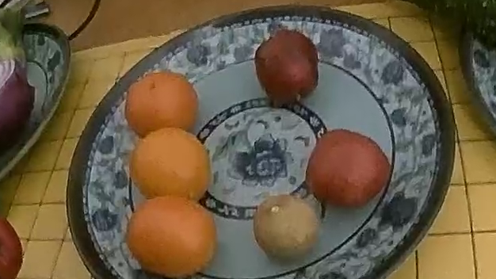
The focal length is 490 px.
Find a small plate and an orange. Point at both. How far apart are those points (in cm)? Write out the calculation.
Small plate: at (378, 89), depth ≈ 20.8 cm
Orange: at (167, 160), depth ≈ 19.8 cm
Gap in the image plane ≈ 10.2 cm
Depth gap = 20.8 − 19.8 = 1.0 cm
Total distance = √(gap in the image plane² + depth gap²) = √(10.2² + 1.0²) = 10.2 cm
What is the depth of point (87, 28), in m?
0.36
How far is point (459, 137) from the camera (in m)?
0.19
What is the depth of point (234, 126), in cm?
23.2
